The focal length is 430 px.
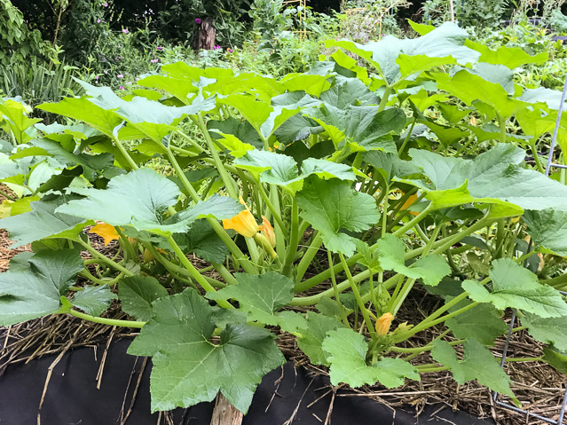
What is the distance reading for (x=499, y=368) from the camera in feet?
2.74

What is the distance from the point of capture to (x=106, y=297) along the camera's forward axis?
3.10 feet

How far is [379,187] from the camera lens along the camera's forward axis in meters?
1.48

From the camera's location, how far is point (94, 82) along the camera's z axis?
5493 millimetres

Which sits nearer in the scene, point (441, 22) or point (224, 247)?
point (224, 247)

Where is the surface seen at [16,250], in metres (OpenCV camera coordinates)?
(-1.05, 0.15, 1.73)

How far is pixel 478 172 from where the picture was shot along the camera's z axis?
852 mm

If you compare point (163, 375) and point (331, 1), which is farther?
point (331, 1)

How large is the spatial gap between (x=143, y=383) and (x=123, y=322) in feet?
0.80

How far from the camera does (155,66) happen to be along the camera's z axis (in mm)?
5325

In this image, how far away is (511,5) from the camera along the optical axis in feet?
22.0

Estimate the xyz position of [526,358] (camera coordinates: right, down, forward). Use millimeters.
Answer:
(588, 352, 1035)

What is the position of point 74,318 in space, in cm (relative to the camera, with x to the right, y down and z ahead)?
(-60, 30, 126)

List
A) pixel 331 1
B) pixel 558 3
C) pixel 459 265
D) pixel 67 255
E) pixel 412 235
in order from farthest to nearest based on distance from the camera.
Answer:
1. pixel 331 1
2. pixel 558 3
3. pixel 412 235
4. pixel 459 265
5. pixel 67 255

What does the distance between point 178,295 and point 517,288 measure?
0.64 metres

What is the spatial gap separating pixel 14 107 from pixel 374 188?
126cm

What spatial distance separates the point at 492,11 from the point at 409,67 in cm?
468

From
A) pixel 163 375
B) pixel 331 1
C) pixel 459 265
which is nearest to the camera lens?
pixel 163 375

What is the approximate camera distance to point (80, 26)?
598 cm

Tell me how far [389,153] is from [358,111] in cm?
12

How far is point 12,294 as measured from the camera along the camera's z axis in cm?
87

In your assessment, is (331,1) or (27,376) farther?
(331,1)

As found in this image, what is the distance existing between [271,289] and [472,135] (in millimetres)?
872
